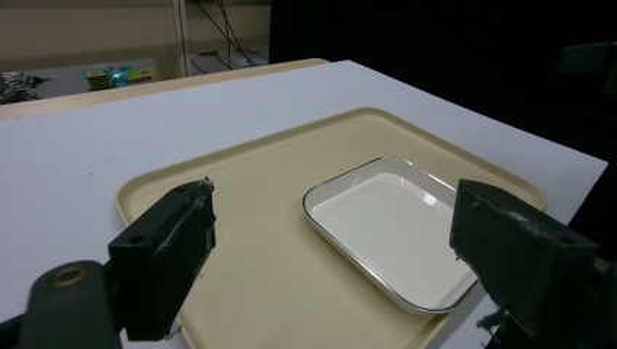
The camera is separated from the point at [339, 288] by 24 cm.
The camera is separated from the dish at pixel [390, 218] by 31 cm.
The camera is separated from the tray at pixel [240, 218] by 29 cm.
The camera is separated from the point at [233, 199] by 31 cm.
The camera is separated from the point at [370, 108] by 48 cm.
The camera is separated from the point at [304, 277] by 25 cm.
